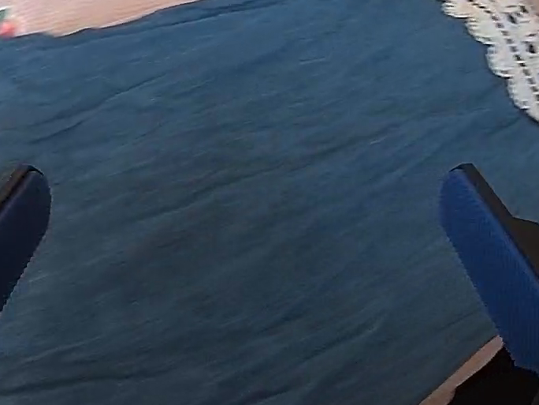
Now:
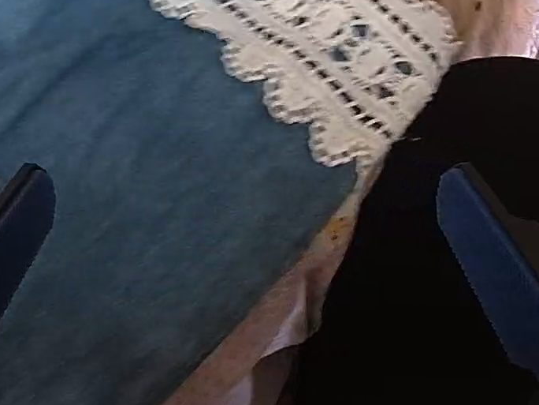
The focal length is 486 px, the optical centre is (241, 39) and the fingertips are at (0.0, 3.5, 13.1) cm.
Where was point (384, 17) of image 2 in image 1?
out of view
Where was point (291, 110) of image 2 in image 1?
out of view
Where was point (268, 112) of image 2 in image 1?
out of view
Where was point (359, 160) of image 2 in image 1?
out of view
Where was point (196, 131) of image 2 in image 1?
[526, 187]
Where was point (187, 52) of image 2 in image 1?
[531, 136]
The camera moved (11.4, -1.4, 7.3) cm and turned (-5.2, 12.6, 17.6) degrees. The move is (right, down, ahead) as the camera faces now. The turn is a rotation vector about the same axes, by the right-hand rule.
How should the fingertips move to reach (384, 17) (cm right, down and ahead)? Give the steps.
In image 1: out of view, so can't triangulate
Estimated depth ≈ 16.5 cm
Right of the camera ≈ 5.0 cm
Down from the camera ≈ -0.8 cm
From the fingertips = (right, down, depth) − fingertips = (5.0, -0.8, 16.5) − (0.0, 3.5, 13.1) = (5.0, -4.3, 3.4) cm
Would the fingertips close on that exact spot? no
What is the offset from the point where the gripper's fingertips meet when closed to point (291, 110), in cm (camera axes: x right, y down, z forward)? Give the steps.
In image 1: out of view, so can't triangulate
Estimated depth ≈ 14.8 cm
Right of the camera = (x − centre x) × depth / focal length = (291 − 241) × 14.8 / 486 = 1.5 cm
Down from the camera = (y − centre y) × depth / focal length = (110 − 39) × 14.8 / 486 = 2.2 cm
From the fingertips = (right, down, depth) − fingertips = (1.5, 2.2, 14.8) − (0.0, 3.5, 13.1) = (1.5, -1.3, 1.7) cm
Would the fingertips close on that exact spot? no
